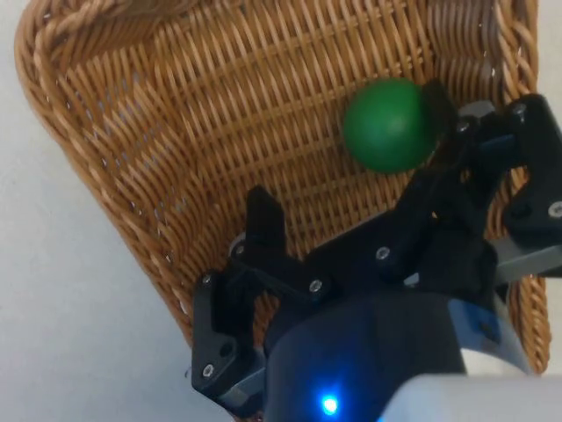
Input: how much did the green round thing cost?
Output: i can't tell its price from a photo.
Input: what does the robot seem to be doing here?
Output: it looks like the gripper is reaching into the basket to pick up or drop off a green ball.
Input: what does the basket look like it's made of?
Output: woven wicker
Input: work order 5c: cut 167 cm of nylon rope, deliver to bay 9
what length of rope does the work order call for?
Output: 167 cm
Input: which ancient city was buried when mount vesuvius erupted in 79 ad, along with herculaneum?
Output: pompeii
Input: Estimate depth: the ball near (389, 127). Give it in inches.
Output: 9.1
